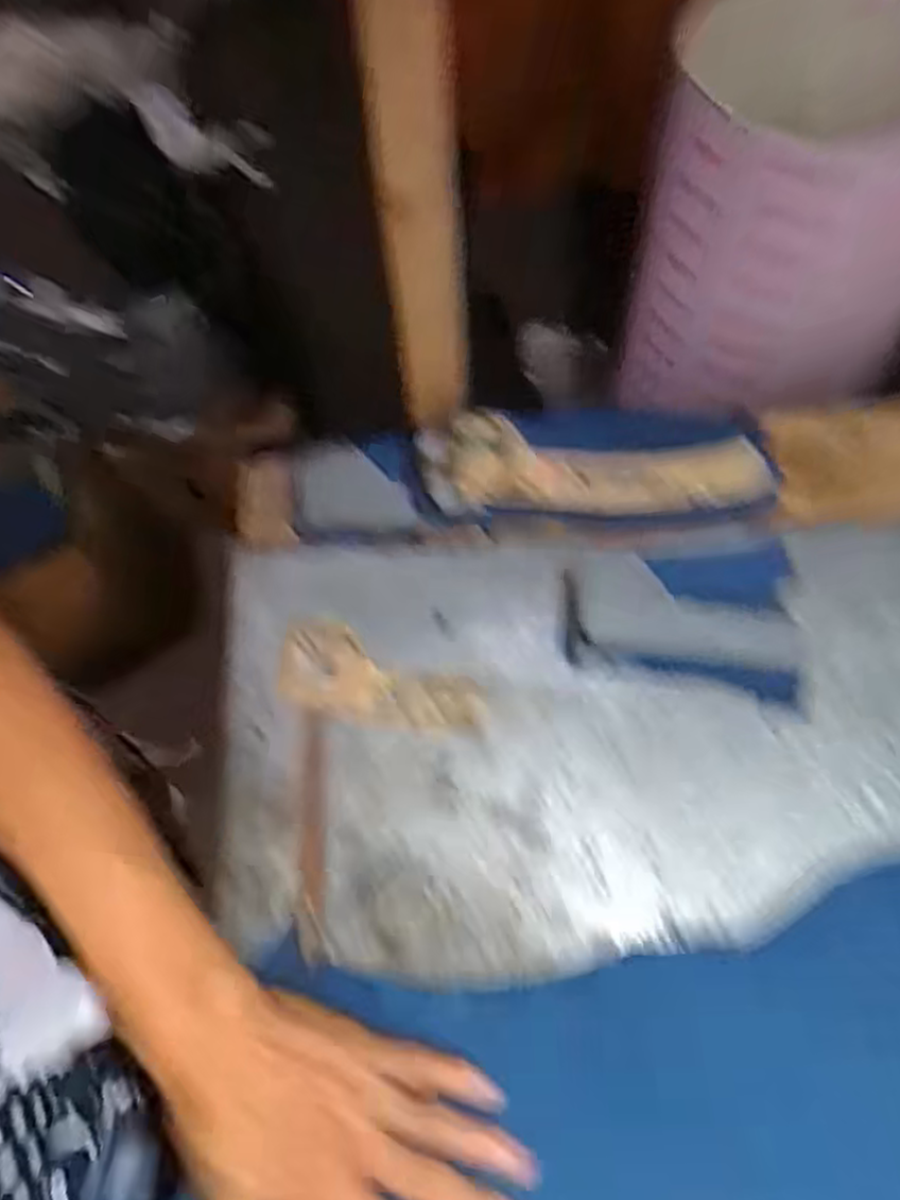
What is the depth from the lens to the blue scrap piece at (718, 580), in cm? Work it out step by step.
Opposite edges: (661, 584), (792, 567)
Actual size across the line of sight: about 8.2 cm
Size in pixels = sqrt((792 - 661)^2 + (584 - 567)^2) = 132 px
Focal length: about 780 px
Depth = focal length * actual size / size in pixels = 780 * 8.2 / 132 = 48.5 cm
